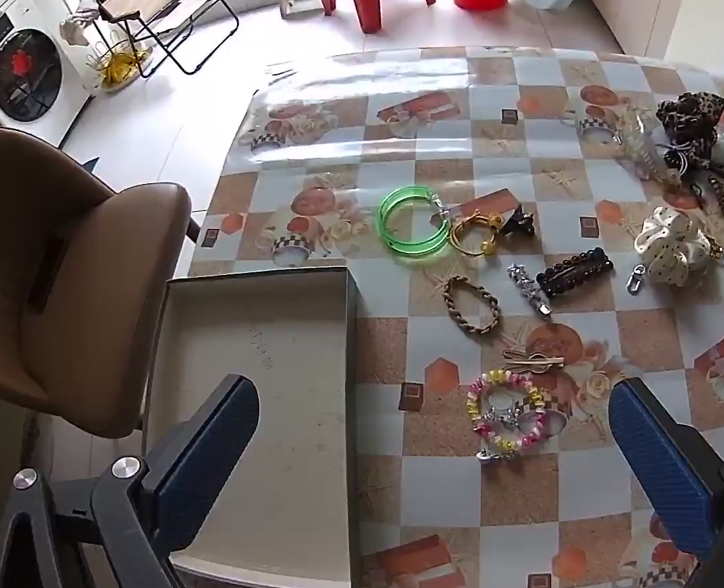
Q: which one closer to camera, point (131, 341) or point (399, 504)?
A: Point (399, 504), I think.
Q: need distance point (131, 341) to point (134, 295)
A: Estimated: 80 millimetres.
Q: How far is point (402, 170) from me, looking through this camera?
A: 461 millimetres from the camera.
Q: Estimate depth: point (271, 381).
A: 388 millimetres, roughly.
Q: How far do you reckon point (402, 170) is from point (474, 56)?
A: roughly 228 millimetres
